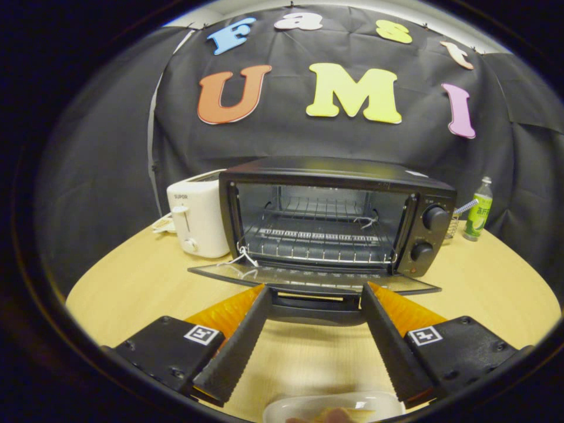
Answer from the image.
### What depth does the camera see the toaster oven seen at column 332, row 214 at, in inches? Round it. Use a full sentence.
The toaster oven seen at column 332, row 214 lies at roughly 17 inches from the camera.

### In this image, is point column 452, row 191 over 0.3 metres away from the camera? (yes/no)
No

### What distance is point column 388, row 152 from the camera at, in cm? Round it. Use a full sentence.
From the lens, point column 388, row 152 is about 56 centimetres away.

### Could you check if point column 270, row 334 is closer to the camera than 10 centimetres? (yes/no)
No

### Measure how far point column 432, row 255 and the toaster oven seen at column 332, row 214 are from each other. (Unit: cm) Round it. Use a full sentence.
A straight line from point column 432, row 255 to the toaster oven seen at column 332, row 214 would be 25 centimetres long.

